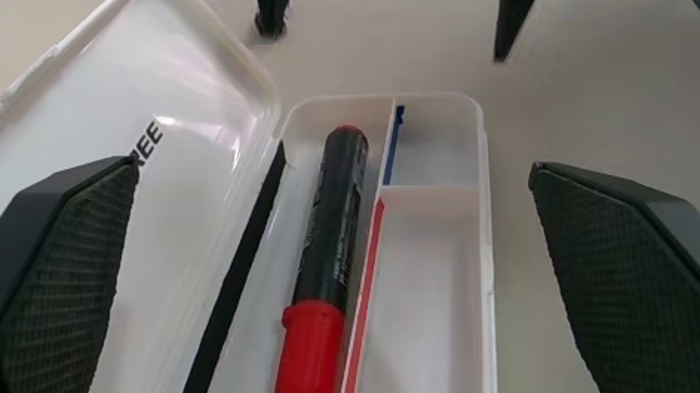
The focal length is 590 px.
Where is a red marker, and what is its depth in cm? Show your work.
Pixel: (315, 318)
Edges: (298, 270), (348, 277)
Size in pixels = √((348 − 298)² + (277 − 270)²) = 50 px
True size ≈ 1.6 cm
Distance from the camera = focal length × true size ÷ size in pixels = 590 × 1.6 ÷ 50 = 18.9 cm
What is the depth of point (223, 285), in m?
0.192
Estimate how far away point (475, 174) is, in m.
0.233
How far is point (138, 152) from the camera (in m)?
0.196
